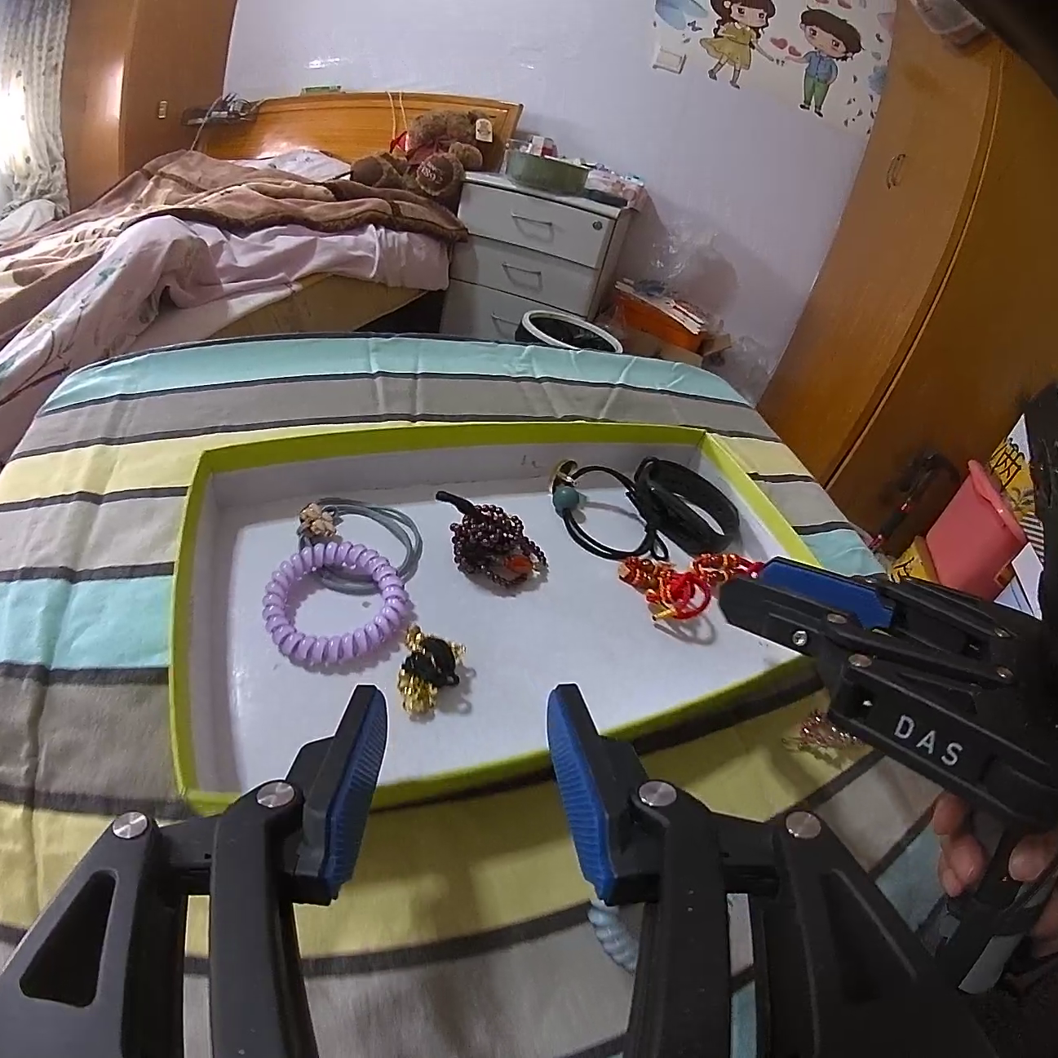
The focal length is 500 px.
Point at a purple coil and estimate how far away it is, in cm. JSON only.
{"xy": [336, 606], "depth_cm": 18.9}
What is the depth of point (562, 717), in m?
0.105
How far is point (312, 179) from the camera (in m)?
1.151
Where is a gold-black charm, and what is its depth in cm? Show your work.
Position in the image: (430, 669)
Edges: (422, 716), (437, 637)
Apparent span = √((437 - 422)² + (716 - 637)²) = 80 px
Physical span ≈ 2.7 cm
Distance from the camera = focal length · physical span / apparent span = 500 · 2.7 / 80 = 16.9 cm
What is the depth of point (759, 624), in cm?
15.3
